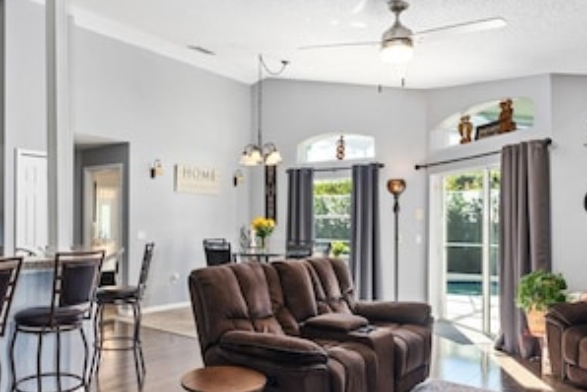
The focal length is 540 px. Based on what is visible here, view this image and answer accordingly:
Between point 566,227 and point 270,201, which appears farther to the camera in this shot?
point 270,201

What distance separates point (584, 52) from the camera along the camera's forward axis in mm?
5321

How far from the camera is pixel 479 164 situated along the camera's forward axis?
22.7ft

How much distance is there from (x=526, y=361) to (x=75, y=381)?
4.23 meters

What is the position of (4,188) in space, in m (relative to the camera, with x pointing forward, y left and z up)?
(5.31, 3.06, 0.09)

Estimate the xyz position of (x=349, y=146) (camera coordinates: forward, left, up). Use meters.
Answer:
(8.28, -0.75, 0.71)

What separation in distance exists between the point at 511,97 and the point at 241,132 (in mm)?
3999

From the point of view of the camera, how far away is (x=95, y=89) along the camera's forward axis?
6.50 metres

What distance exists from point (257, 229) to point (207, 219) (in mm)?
1284

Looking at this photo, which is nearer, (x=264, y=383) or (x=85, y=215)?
(x=264, y=383)

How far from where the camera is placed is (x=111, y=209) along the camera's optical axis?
7.88 metres

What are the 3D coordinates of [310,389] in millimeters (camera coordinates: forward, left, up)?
(3071, -72, -1092)

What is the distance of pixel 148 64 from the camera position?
7304 millimetres

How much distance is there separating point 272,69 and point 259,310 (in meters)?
4.65

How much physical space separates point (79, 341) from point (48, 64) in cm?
224

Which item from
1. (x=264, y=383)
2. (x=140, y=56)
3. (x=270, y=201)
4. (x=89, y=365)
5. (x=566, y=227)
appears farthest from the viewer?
(x=270, y=201)

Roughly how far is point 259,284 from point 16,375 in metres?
1.73

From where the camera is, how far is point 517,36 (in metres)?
5.06

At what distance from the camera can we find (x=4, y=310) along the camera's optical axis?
288 cm

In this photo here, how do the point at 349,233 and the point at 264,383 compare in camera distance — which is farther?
the point at 349,233

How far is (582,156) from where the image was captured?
19.6 ft

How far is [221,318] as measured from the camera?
3461 mm

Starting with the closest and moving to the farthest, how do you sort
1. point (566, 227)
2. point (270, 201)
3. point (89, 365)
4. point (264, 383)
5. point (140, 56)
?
point (264, 383) < point (89, 365) < point (566, 227) < point (140, 56) < point (270, 201)
